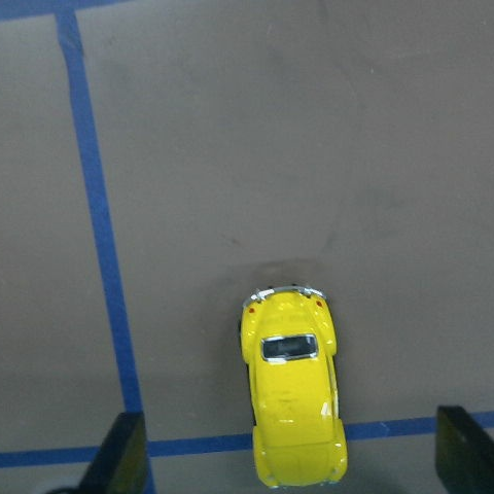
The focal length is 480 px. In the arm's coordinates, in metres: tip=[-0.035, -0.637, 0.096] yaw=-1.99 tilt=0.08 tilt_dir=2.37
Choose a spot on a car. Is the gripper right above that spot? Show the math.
Car: at (285, 328)
Spot straight below the gripper: (282, 353)
Gap right in the picture ≈ 0.002 m
Gap up in the picture ≈ 0.010 m
Picture right, in the arm's axes = (cos(yaw), sin(yaw)) = (cos(-1.99), sin(-1.99)) = (-0.407, -0.913)
Picture up, in the arm's axes = (-sin(yaw), cos(yaw)) = (0.913, -0.407)
Move = gap right * picture right + gap up * picture up = 0.002 * (-0.407, -0.913) + 0.010 * (0.913, -0.407) = (0.008, -0.006) m
New position = tip + move = (-0.035, -0.637) + (0.008, -0.006) = (-0.027, -0.643) m
Distance to move = sqrt(0.008^2 + (-0.006)^2) = 0.010 m
Lined up (within 0.02 m)? 0.010 < 0.02, so yes
